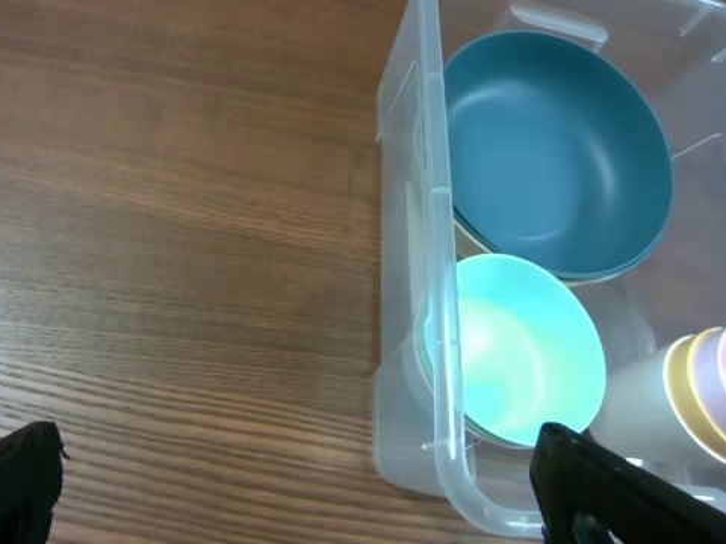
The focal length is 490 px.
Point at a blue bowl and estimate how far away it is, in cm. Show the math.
Position in the image: (557, 141)
Endpoints: (552, 36), (569, 278)
Size in pixels = √((569 - 552)² + (278 - 36)²) = 243 px
True size ≈ 19.2 cm
Distance = focal length · true size / size in pixels = 490 · 19.2 / 243 = 38.7 cm
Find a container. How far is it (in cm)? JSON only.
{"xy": [681, 44], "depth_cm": 38.6}
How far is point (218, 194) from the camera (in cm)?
37.6
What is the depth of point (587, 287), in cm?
40.9
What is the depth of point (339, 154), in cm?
41.5
